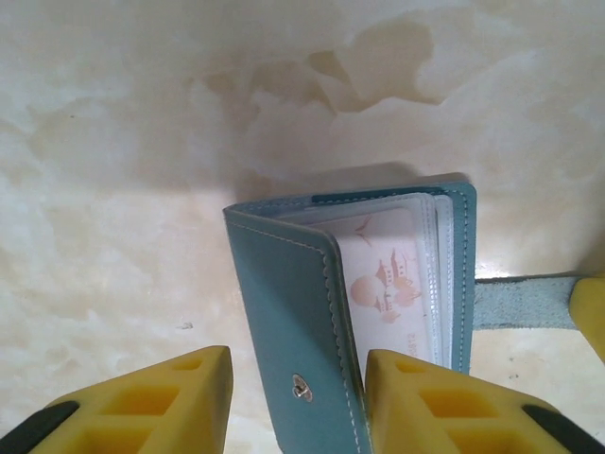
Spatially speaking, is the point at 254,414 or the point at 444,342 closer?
the point at 444,342

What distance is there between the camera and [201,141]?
5.36 inches

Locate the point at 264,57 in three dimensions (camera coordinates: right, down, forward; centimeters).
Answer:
(-1.1, -5.8, 12.5)

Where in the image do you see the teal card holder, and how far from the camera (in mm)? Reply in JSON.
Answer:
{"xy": [283, 292], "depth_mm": 106}

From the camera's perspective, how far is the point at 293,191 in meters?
0.14

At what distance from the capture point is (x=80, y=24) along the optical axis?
126 mm

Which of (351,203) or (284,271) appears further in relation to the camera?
(351,203)

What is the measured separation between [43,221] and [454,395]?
0.534 ft

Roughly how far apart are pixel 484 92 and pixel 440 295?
71 mm

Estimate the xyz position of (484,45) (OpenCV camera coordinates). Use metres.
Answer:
(0.060, -0.059, 0.118)

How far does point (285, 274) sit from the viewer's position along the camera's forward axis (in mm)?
102

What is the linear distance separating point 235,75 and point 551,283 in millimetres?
141

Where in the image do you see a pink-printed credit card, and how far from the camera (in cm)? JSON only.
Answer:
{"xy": [382, 275], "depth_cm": 12.8}

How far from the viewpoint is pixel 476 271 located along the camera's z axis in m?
0.14

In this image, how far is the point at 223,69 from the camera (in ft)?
0.42

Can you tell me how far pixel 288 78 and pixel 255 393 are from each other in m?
0.14

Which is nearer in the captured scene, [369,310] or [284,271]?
[284,271]

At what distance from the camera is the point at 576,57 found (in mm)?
117

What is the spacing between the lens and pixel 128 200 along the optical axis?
0.481 feet
